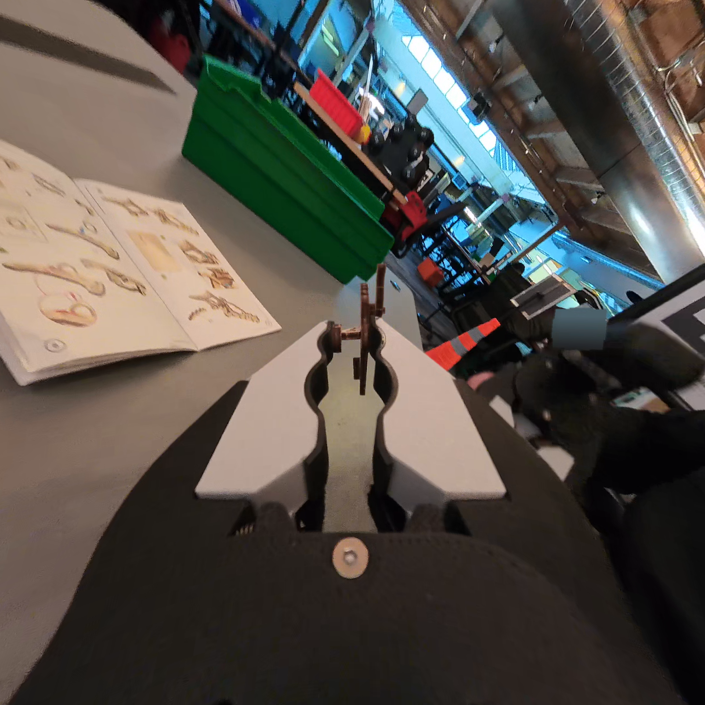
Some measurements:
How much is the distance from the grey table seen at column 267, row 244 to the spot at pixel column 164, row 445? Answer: They're about 283 millimeters apart.
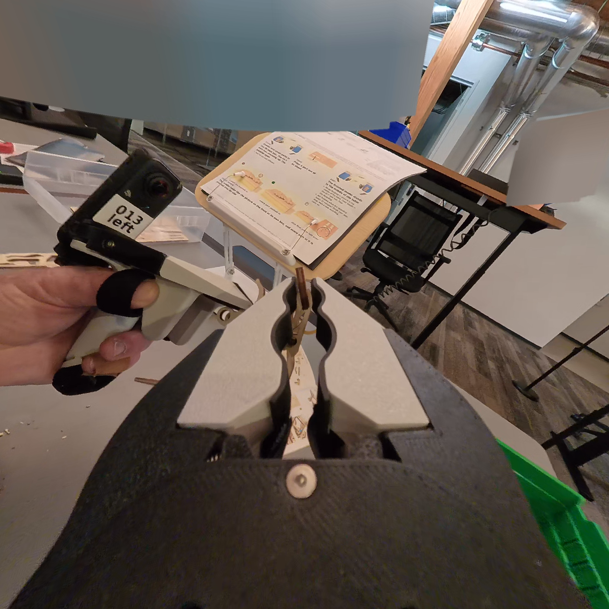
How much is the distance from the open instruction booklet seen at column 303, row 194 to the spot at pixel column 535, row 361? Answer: They're about 4441 millimeters apart.
